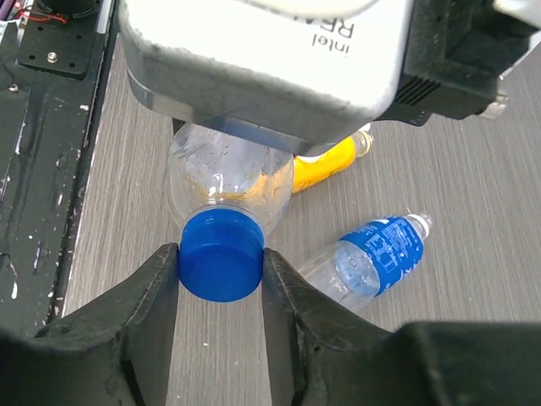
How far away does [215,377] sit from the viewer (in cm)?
36.0

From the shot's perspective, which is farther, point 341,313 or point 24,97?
point 24,97

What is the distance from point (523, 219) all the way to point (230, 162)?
542 mm

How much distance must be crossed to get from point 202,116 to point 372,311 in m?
0.408

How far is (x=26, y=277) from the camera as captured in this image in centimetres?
33.4

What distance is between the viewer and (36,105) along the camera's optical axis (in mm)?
393

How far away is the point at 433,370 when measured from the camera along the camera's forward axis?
1.32 inches

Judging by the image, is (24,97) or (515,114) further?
(515,114)

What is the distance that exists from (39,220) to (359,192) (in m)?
0.348

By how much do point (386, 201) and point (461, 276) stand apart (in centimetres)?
12.3

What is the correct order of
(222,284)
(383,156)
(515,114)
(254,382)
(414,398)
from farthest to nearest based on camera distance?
(515,114), (383,156), (254,382), (222,284), (414,398)

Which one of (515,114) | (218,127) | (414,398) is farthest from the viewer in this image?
(515,114)

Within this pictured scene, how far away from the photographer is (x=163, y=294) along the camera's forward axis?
0.095 metres

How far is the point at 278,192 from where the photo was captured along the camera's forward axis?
0.559 ft

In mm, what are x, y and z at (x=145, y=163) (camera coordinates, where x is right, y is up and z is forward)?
(-131, 41, 415)

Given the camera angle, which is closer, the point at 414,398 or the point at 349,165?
the point at 414,398

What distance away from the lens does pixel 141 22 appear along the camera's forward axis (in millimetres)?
55

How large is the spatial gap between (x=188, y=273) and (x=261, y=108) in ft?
0.293

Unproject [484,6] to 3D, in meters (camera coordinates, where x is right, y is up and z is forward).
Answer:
(0.029, 0.027, 0.059)

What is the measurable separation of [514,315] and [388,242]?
8.63 inches

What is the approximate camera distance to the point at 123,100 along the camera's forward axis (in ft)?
1.422

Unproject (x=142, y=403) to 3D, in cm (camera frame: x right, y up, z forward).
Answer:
(-2.4, -3.8, 7.4)

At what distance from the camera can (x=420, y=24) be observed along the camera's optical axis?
0.066 metres
